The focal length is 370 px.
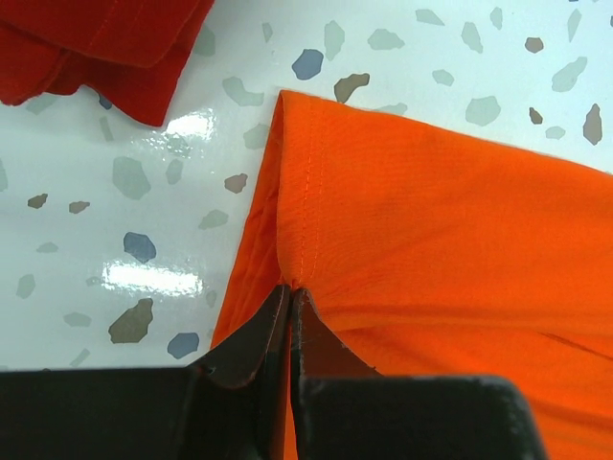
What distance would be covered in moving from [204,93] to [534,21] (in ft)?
0.548

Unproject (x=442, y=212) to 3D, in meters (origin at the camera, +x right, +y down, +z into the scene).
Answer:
(0.060, -0.010, 0.173)

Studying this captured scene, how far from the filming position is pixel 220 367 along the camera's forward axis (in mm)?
73

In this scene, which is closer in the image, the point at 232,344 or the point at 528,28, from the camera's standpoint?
the point at 232,344

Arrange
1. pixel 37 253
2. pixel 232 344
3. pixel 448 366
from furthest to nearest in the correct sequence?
pixel 448 366
pixel 37 253
pixel 232 344

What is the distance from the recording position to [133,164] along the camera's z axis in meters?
0.165

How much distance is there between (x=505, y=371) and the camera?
0.193 m

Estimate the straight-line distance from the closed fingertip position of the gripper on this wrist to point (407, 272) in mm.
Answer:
58

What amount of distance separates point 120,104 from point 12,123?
0.049 metres

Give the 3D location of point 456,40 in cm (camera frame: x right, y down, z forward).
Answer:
(7.0, -9.4, 18.0)

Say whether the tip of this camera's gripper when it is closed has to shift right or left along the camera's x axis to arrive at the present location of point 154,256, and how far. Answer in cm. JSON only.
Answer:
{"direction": "left", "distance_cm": 6.5}

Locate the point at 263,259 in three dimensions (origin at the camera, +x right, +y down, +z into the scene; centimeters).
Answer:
(-2.1, 1.1, 16.3)

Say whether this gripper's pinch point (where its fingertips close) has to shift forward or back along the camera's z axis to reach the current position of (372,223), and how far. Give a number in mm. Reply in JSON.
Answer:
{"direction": "forward", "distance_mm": 19}

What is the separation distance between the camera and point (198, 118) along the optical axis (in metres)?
0.167

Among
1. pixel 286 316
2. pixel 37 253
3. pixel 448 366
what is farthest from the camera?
pixel 448 366

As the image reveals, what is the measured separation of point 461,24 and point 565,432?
225 millimetres

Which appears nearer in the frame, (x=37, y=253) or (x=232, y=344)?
(x=232, y=344)

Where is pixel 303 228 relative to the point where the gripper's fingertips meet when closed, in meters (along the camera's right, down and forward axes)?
(0.004, -0.026, 0.010)

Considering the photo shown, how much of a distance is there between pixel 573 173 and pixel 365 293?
12.3cm

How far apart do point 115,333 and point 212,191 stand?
81mm

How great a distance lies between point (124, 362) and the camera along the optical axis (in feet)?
0.575

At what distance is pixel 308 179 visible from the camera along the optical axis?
0.522ft

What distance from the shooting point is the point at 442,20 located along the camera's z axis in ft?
0.584

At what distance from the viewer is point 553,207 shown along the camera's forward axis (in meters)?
0.184

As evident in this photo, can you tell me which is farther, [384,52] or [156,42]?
[384,52]

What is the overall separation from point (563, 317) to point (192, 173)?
199mm

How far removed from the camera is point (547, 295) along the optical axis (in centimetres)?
18.7
